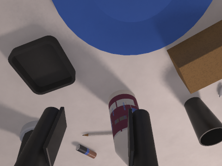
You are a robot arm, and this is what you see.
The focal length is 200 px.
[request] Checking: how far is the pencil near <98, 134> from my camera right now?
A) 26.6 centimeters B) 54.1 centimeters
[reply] B)
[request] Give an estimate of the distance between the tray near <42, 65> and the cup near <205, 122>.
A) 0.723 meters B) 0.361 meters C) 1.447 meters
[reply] B)
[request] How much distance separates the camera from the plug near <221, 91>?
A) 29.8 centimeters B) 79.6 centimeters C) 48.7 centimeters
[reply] C)
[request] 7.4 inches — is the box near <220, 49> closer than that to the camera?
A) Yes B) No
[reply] B)
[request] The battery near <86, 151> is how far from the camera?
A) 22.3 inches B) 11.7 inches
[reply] A)
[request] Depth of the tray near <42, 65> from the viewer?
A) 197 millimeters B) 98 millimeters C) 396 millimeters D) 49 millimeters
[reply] C)
